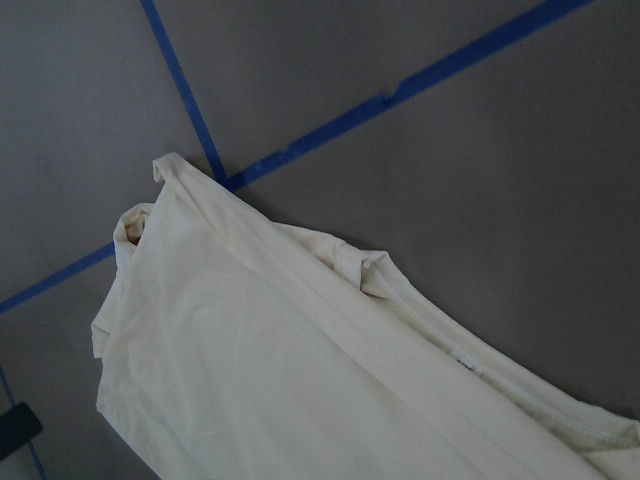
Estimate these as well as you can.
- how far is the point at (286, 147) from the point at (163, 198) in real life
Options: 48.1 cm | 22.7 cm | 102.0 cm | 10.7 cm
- 10.7 cm
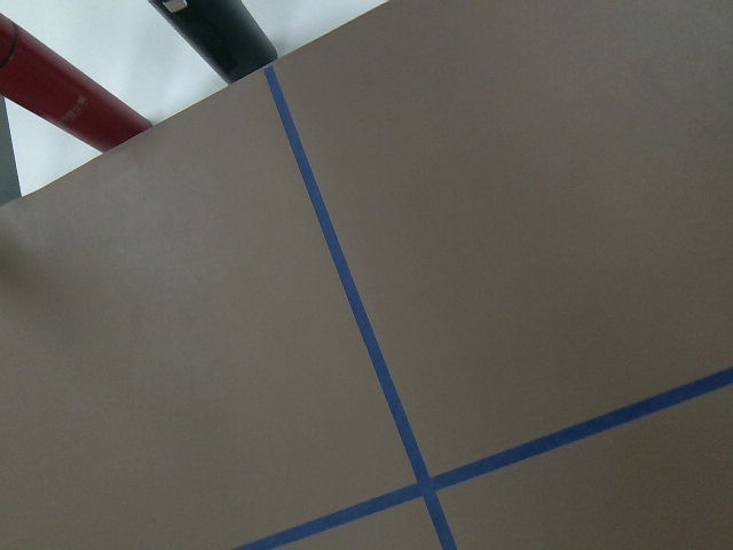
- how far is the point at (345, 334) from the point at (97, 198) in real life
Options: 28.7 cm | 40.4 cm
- 28.7 cm
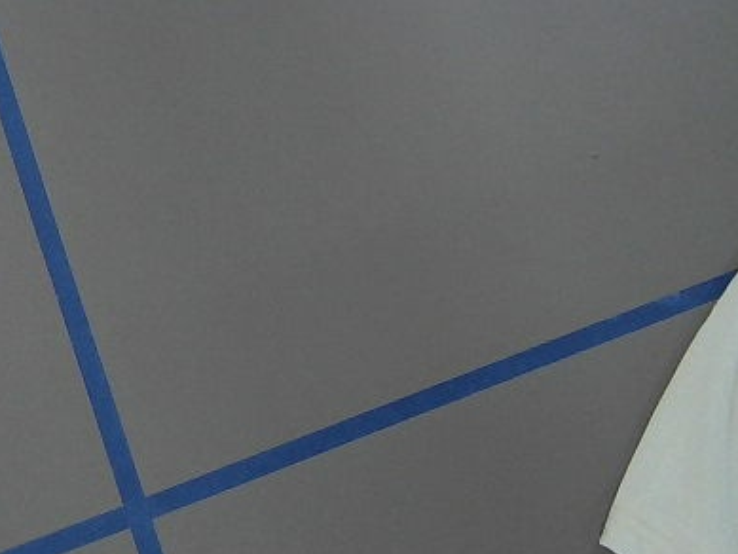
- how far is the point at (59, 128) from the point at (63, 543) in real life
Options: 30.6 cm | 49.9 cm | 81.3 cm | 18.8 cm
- 18.8 cm
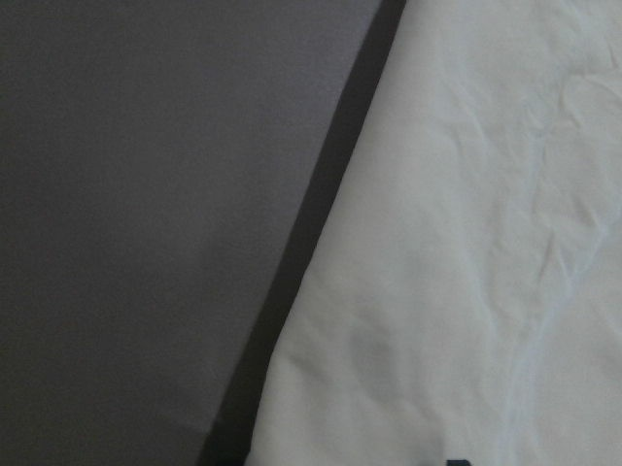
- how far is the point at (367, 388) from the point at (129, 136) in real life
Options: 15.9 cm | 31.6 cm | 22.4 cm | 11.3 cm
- 11.3 cm
